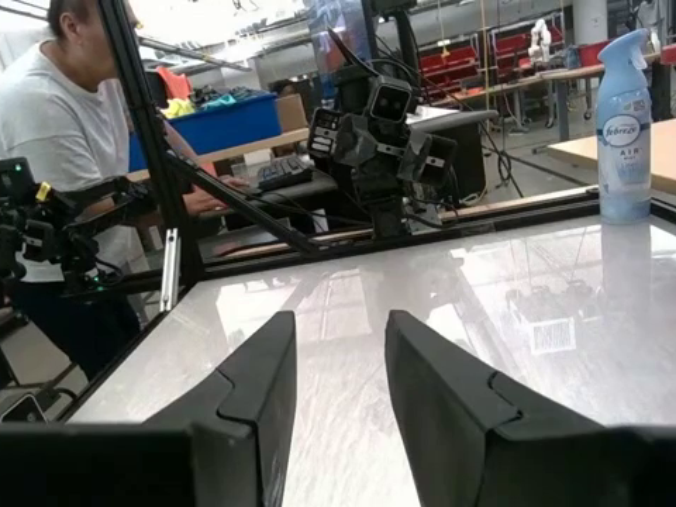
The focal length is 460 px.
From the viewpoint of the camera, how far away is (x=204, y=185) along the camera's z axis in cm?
77.9

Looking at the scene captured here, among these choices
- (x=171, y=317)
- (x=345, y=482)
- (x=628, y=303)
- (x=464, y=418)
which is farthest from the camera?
(x=171, y=317)

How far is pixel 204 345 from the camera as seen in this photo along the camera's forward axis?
598mm

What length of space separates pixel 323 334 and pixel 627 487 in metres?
0.53

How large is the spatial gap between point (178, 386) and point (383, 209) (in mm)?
433

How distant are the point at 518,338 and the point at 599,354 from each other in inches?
2.76

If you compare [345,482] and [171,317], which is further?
[171,317]

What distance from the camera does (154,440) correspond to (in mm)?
34

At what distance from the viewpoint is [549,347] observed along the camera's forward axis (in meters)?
0.44

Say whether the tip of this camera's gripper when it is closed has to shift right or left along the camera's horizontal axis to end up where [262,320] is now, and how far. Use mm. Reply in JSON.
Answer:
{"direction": "left", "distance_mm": 107}

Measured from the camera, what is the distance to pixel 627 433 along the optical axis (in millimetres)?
39

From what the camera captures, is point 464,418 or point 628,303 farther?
point 628,303

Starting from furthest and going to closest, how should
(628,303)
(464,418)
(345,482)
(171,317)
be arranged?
(171,317) > (628,303) > (345,482) > (464,418)

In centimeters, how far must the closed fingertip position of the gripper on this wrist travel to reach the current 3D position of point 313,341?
45.0

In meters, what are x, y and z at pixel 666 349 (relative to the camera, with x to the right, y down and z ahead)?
(0.272, 0.080, 0.404)

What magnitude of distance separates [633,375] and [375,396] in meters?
0.21

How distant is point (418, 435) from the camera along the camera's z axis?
8.5 centimetres

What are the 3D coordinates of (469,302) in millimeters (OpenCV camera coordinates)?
(155, 58, 560)

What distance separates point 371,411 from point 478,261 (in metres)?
0.34

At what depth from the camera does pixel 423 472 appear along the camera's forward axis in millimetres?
84

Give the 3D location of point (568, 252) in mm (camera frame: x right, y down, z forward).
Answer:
(300, -1, 627)

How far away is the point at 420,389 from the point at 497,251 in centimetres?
63.9

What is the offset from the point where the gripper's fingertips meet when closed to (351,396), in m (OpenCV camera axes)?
(0.012, 0.116, 0.324)

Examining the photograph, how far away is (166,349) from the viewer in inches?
23.91

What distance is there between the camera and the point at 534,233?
0.72m

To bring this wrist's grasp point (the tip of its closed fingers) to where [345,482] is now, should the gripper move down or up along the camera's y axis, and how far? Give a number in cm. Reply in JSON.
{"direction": "down", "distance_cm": 14.9}
